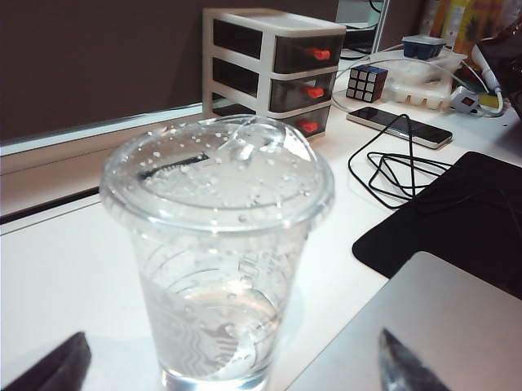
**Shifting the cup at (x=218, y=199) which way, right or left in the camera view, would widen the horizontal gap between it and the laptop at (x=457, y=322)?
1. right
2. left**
2

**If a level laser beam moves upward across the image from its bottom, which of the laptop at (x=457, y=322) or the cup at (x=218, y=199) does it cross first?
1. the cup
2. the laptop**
2

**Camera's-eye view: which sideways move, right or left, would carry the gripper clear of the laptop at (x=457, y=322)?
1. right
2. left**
2

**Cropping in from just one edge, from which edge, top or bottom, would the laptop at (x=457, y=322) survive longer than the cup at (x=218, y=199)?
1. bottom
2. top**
2

